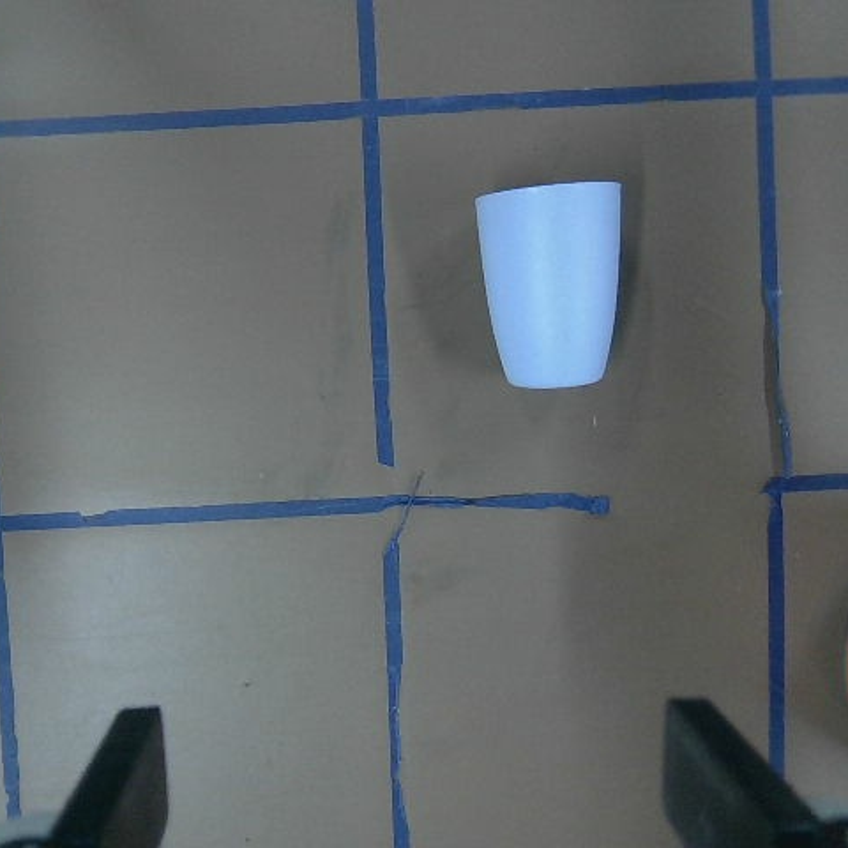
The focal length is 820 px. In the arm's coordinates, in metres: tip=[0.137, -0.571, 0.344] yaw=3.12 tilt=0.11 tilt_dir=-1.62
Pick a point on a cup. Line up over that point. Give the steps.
Cup: pixel (546, 237)
Where the gripper would land: (372, 521)
Error right in the picture ≈ 0.094 m
Error up in the picture ≈ 0.156 m
Picture right, in the arm's axes = (cos(yaw), sin(yaw)) = (cos(3.12), sin(3.12)) = (-1.000, 0.022)
Picture up, in the arm's axes = (-sin(yaw), cos(yaw)) = (-0.022, -1.000)
Move = error right * picture right + error up * picture up = 0.094 * (-1.000, 0.022) + 0.156 * (-0.022, -1.000) = (-0.097, -0.154) m
Target = tip + move = (0.137, -0.571) + (-0.097, -0.154) = (0.040, -0.725) m
Length of the move = sqrt((-0.097)^2 + (-0.154)^2) = 0.182 m
Lined up before moving (within 0.02 m)? 0.182 >= 0.02, so no
